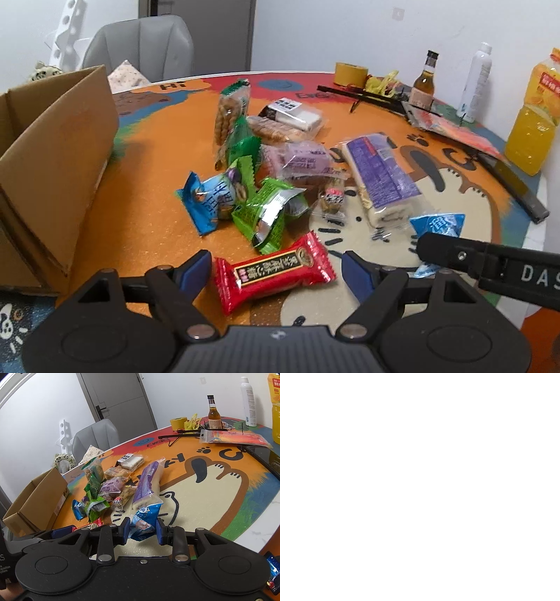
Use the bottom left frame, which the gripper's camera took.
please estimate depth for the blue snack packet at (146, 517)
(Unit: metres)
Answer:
I'd say 0.136 metres.
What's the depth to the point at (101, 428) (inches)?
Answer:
Approximately 41.2 inches.
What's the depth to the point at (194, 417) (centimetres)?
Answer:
Around 41.5 centimetres.
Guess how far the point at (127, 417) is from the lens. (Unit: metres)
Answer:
About 1.799 metres from the camera.
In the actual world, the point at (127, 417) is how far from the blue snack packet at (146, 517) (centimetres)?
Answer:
Looks like 202.5 centimetres.
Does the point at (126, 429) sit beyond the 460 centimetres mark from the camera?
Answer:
no
